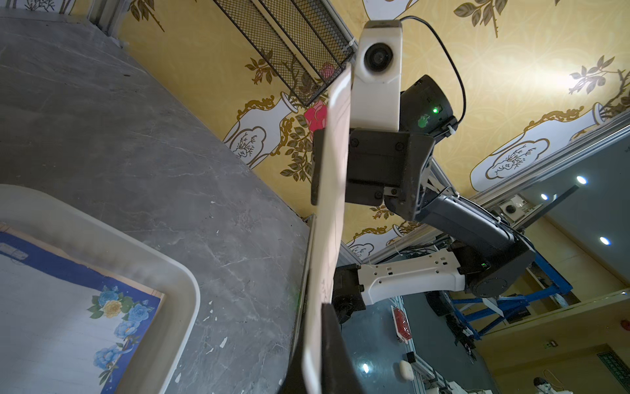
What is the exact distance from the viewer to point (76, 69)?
0.402 m

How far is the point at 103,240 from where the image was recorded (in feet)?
0.877

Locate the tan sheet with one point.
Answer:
(332, 171)

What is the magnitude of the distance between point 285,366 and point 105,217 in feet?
1.225

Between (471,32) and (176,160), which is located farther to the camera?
(471,32)

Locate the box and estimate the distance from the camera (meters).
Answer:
[143, 260], 0.288 meters

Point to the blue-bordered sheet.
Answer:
[51, 307]

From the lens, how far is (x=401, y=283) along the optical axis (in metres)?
0.422

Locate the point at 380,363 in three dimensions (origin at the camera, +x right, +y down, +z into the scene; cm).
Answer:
(17.9, 45.6, 61.7)

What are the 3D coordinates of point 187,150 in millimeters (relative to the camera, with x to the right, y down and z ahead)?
(-293, -85, 499)

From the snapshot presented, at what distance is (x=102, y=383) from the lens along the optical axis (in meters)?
0.229

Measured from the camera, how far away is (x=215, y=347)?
33.4 centimetres

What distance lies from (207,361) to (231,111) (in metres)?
0.553

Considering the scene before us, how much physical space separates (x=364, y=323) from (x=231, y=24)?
33.10 inches

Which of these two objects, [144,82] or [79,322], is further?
[144,82]

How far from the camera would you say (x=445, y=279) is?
1.323 ft

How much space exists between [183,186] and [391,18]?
1.892 ft

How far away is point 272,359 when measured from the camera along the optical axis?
0.393 metres

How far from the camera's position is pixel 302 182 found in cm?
73.1

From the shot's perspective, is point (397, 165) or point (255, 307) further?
point (255, 307)
